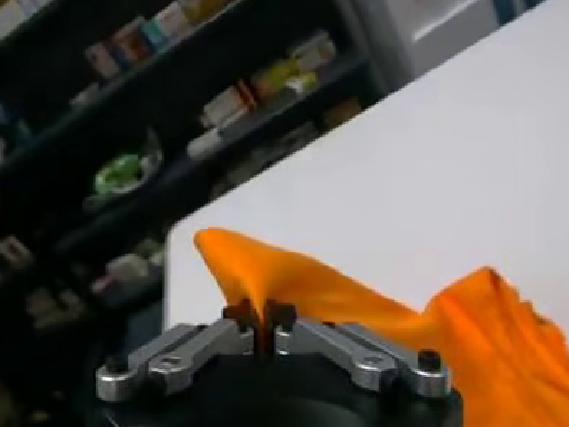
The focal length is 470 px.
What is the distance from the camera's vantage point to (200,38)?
1679mm

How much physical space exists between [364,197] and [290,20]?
1.370 metres

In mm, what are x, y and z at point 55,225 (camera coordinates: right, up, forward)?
(-917, -46, 1804)

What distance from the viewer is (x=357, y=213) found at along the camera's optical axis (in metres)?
0.519

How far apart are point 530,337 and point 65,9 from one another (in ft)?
5.686

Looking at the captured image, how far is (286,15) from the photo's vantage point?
5.589ft

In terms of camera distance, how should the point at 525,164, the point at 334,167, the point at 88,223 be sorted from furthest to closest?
the point at 88,223, the point at 334,167, the point at 525,164

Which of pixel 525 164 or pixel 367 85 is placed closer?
pixel 525 164

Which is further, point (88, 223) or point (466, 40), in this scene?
point (88, 223)

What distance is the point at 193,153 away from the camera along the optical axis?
169.6 centimetres

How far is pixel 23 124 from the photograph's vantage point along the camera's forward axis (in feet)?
5.054

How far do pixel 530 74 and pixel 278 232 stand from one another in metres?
0.328

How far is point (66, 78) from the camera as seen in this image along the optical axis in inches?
65.84

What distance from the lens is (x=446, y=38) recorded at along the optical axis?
1.531 m

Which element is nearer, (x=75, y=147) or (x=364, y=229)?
(x=364, y=229)

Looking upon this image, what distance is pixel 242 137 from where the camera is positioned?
162.0 cm

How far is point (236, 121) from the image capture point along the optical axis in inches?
68.48

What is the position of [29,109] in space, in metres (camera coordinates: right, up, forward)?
(-0.974, 0.395, 1.696)

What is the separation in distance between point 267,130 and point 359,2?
1.759 feet

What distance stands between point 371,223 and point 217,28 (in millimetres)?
1401

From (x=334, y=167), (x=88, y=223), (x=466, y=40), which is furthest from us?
(x=88, y=223)

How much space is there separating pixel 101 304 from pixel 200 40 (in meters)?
1.105

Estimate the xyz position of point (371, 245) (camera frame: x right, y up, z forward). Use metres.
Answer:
(0.084, -0.031, 0.476)
